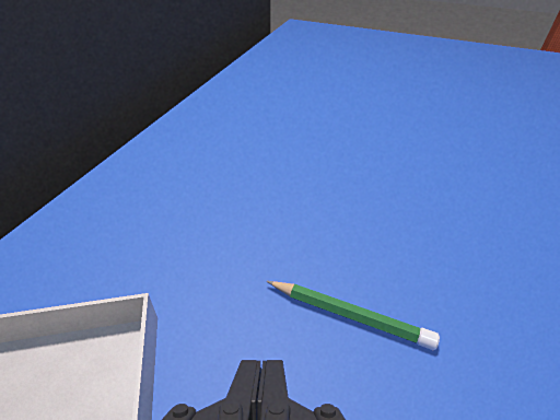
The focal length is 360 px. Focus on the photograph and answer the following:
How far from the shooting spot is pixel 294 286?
8.72 inches

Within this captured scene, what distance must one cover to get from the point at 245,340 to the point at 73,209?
178 millimetres

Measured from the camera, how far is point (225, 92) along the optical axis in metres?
0.443

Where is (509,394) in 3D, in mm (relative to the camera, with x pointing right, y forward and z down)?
(118, 185, 95)

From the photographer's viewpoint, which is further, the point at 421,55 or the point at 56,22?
the point at 421,55

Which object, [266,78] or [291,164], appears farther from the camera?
[266,78]

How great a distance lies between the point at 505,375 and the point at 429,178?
0.173 metres

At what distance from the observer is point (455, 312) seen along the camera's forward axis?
220mm

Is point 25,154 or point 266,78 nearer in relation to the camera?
point 25,154

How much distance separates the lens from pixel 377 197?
30.0 cm

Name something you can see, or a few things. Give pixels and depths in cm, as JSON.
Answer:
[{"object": "pencil", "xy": [360, 314], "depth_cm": 20.8}]

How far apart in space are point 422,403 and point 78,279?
0.215 m

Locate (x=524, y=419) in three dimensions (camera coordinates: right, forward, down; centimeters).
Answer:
(12.0, 17.7, 10.3)

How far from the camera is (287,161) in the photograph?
1.103 ft

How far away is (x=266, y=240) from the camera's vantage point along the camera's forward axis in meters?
0.262

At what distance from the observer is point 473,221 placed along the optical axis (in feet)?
0.920

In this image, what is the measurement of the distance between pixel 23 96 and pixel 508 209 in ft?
1.319

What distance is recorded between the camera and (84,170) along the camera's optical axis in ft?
1.213
